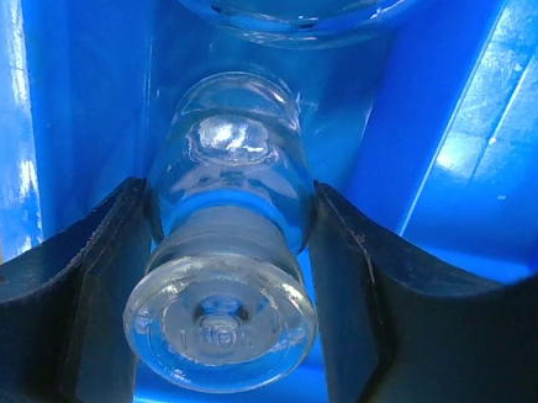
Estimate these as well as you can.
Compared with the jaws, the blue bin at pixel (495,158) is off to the right.
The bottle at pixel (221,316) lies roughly 5.8 cm from the fingertips.
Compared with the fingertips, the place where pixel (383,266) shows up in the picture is lower.
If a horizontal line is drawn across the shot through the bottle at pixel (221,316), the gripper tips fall above it.
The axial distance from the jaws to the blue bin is 2.3 cm.
